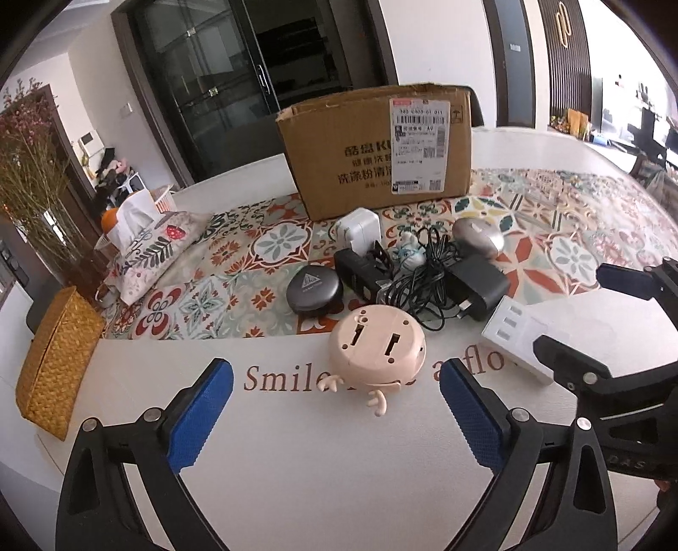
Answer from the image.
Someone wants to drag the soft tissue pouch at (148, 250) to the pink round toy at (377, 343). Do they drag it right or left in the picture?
Right.
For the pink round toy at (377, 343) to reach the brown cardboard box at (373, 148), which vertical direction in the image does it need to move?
Up.
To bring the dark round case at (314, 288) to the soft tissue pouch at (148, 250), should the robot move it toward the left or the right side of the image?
Left.
